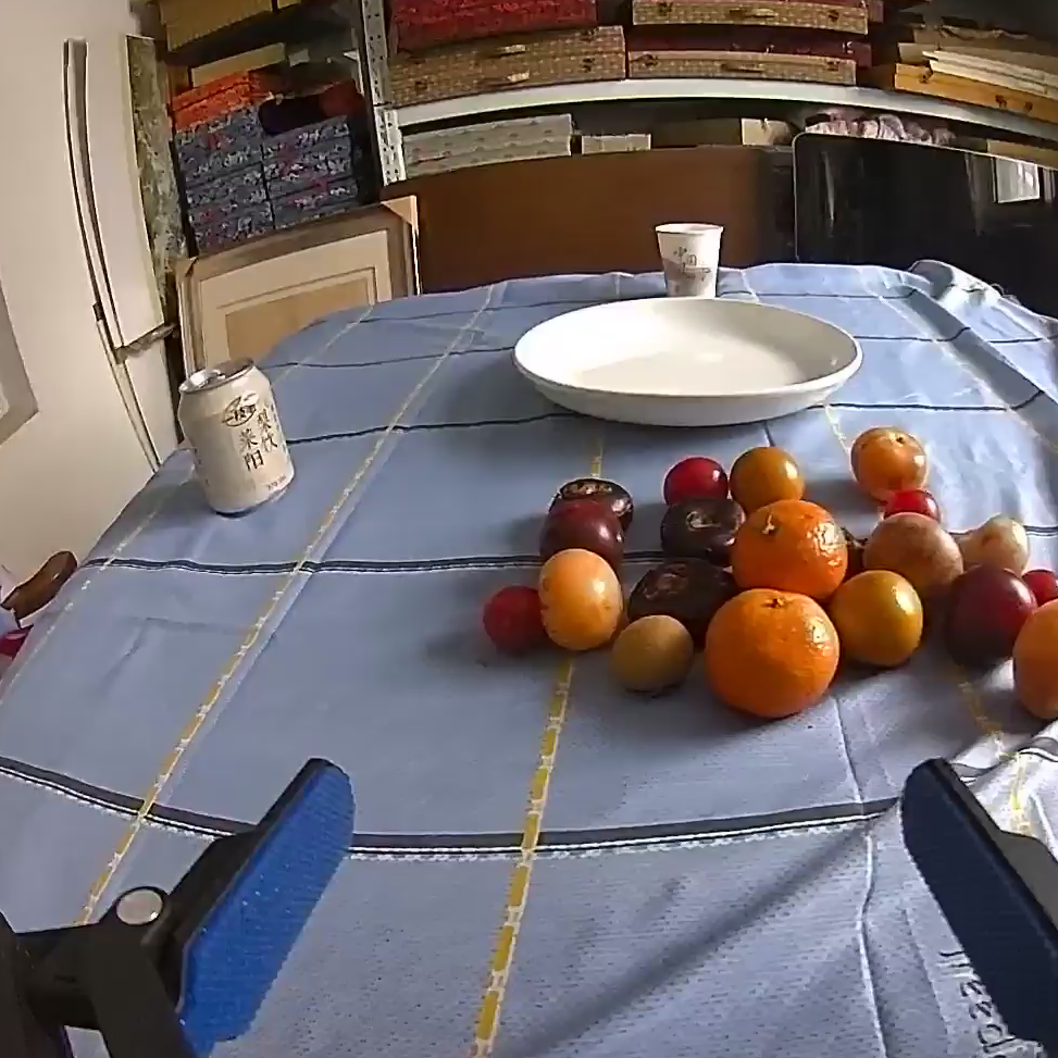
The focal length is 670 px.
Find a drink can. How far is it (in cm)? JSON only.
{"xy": [226, 411], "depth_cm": 34.8}
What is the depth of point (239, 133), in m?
1.21
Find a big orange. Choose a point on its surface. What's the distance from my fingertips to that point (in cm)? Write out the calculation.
Where the fingertips would meet: at (623, 755), depth ≈ 13.1 cm
Big orange: at (770, 642), depth ≈ 21.8 cm
Forward = object depth - fingertip depth = 21.8 - 13.1 = 8.7 cm
Right of the fingertips ≈ 4.9 cm
Down from the fingertips ≈ -1.5 cm
Straight-line distance = √(forward² + right² + down²) = √(8.7² + 4.9² + (-1.5)²) = 10.1 cm
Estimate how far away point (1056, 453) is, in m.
0.38
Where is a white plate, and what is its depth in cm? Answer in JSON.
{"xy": [685, 362], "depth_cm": 52.8}
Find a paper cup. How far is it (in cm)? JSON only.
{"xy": [685, 244], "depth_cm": 64.7}
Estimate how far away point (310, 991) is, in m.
0.15
